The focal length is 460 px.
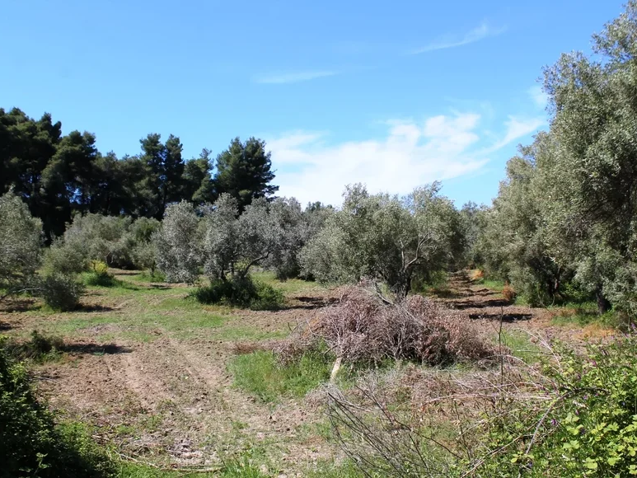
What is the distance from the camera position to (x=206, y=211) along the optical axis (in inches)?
970

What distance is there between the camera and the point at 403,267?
59.7 ft

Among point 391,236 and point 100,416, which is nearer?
point 100,416

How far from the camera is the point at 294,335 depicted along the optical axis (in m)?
11.6

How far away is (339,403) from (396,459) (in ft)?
2.53

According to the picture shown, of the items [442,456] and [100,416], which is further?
[100,416]

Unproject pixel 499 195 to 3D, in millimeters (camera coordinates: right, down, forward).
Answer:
(9865, -2354, 25214)

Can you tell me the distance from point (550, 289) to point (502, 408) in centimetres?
1984

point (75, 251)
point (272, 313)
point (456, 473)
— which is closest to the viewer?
point (456, 473)

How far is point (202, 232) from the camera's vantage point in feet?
84.2

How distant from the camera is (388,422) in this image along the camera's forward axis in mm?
6413

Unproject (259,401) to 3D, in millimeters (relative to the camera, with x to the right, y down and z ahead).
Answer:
(-1162, 3233, 9192)

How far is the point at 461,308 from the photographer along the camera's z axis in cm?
2242

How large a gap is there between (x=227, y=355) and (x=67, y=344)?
556 cm

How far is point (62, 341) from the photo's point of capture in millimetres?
14252

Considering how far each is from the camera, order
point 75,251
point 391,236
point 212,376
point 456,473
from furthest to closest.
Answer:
point 75,251
point 391,236
point 212,376
point 456,473

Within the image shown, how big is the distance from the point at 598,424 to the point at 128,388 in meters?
9.42

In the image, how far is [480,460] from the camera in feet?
13.3

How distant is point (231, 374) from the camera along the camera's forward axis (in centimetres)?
1114

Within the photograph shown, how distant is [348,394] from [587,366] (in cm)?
463

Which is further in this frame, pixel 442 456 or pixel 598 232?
pixel 598 232

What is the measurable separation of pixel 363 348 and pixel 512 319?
11092 mm

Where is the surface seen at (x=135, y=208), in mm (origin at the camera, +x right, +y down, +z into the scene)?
(-24147, -3969, 61029)
